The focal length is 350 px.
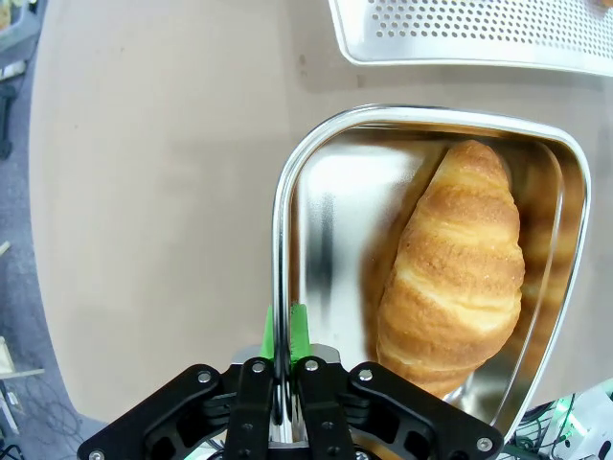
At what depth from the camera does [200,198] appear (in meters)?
0.323

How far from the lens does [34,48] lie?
3.352 feet

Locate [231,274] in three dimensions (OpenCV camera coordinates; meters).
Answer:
(-0.074, 0.039, 0.337)

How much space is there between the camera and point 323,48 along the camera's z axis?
0.302m

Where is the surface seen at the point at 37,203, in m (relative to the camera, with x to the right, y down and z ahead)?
(-0.310, -0.036, 0.316)

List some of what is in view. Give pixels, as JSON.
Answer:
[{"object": "golden ridged roll", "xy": [452, 269]}]

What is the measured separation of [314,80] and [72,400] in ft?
1.642

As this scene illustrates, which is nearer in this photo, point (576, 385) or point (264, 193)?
point (264, 193)

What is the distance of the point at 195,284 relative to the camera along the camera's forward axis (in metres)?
0.337

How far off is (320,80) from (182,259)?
22.0 cm

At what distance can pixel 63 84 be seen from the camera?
11.59 inches

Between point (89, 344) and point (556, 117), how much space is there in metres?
0.617

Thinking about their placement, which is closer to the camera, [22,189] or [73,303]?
[73,303]

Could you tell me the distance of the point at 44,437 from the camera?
4.407 ft

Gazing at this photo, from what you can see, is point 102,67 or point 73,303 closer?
point 102,67

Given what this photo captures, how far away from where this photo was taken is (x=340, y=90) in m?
0.310

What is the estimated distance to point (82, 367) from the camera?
0.352m

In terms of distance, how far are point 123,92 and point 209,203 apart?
151mm
